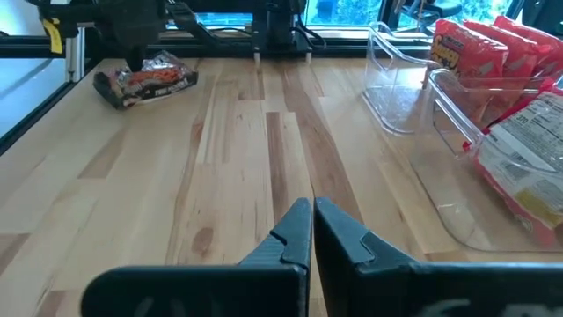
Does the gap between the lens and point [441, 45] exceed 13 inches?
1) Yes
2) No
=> 1)
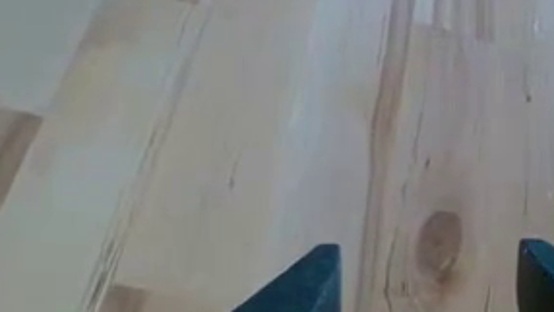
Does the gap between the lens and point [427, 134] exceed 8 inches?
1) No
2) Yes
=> 2)
